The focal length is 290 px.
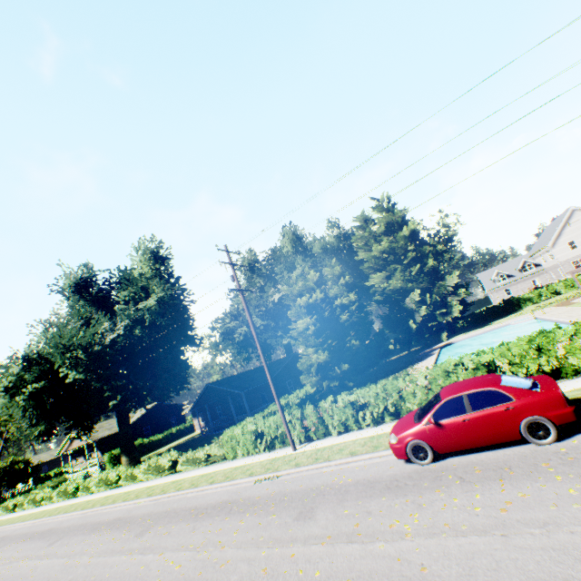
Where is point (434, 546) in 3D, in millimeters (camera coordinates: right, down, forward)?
(2660, 4725, 5371)

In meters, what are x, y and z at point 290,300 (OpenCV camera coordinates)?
(0.05, 0.96, 29.12)

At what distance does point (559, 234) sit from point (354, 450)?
5989 centimetres

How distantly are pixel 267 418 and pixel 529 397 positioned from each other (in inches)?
523

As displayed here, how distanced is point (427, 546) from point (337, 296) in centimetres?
3209

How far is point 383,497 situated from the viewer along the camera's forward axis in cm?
762

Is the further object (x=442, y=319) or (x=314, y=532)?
(x=442, y=319)

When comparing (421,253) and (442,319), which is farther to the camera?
(421,253)

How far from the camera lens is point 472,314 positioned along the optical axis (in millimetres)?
47406

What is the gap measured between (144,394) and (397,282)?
35.5m

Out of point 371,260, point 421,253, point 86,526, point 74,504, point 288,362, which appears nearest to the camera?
point 86,526

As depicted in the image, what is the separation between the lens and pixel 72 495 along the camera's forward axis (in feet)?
88.9

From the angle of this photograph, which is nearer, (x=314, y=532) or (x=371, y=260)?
(x=314, y=532)

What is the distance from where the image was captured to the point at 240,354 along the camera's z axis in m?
56.9

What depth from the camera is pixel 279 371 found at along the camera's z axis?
37125mm

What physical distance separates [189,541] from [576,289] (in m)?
55.1

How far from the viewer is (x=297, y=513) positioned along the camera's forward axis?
8508 mm

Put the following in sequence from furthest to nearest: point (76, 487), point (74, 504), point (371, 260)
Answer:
point (371, 260)
point (76, 487)
point (74, 504)

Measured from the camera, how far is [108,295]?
97.3 ft

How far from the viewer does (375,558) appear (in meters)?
5.61

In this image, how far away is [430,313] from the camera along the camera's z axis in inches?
1639

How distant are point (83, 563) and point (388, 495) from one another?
11922 mm

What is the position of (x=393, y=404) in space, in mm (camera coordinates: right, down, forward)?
(4697, 5193, 13242)
